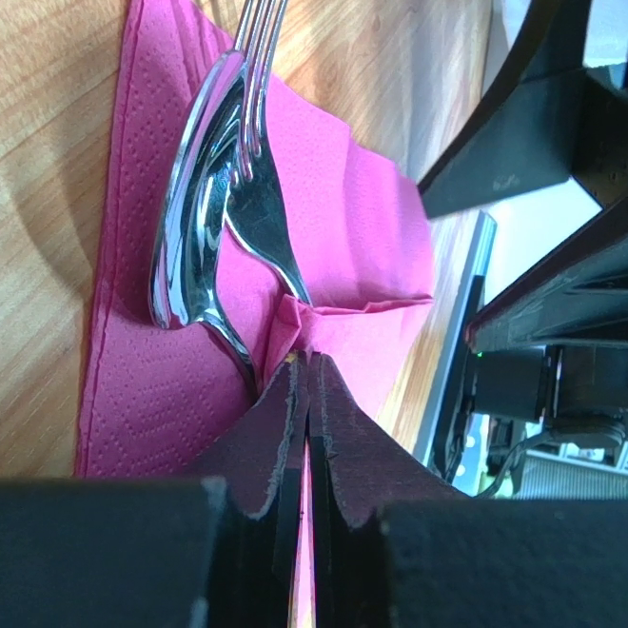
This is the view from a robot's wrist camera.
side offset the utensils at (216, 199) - left by 1.6 cm
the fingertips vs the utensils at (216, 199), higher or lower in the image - lower
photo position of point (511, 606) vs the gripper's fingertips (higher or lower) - lower
